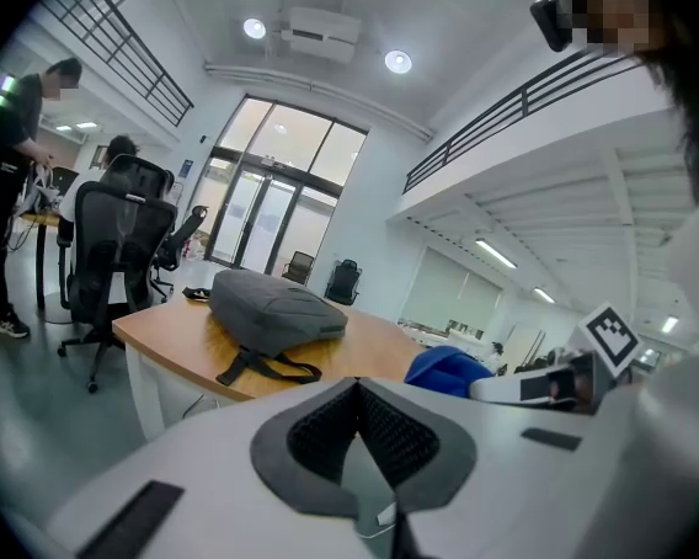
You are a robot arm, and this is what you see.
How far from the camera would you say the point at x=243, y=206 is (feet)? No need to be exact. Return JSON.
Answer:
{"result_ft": 13}
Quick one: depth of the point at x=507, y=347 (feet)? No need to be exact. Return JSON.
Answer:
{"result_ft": 16}
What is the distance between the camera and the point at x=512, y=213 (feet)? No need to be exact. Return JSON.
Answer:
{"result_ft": 7}
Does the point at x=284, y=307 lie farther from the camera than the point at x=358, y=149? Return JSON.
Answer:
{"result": false}
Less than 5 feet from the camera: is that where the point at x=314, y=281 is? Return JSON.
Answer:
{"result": false}
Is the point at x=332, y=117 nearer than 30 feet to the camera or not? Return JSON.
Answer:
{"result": true}
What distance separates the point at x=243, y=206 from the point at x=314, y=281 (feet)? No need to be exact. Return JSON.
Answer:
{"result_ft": 8}
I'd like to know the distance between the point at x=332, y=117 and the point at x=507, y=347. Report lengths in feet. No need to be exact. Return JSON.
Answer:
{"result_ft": 29}
